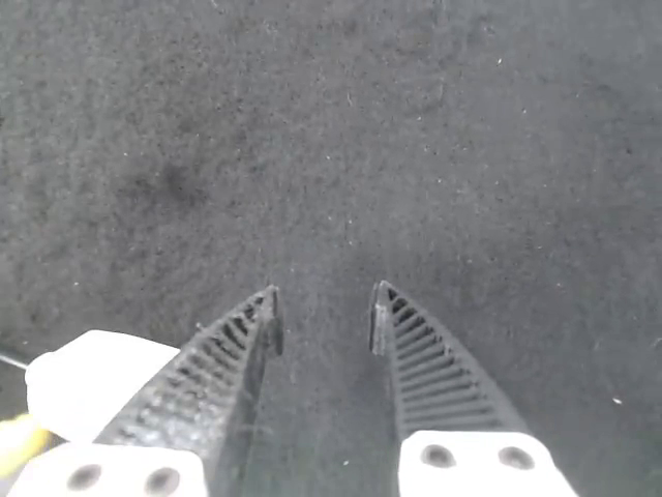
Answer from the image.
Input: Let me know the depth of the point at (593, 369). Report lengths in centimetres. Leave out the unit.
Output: 14.6
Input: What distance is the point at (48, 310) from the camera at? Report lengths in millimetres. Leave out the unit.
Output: 164
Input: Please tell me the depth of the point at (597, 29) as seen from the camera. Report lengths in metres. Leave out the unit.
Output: 0.169
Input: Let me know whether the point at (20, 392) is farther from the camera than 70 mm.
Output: yes
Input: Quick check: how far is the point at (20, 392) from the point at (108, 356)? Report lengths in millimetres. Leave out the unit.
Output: 48
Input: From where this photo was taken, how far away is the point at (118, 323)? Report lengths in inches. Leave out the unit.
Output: 6.3
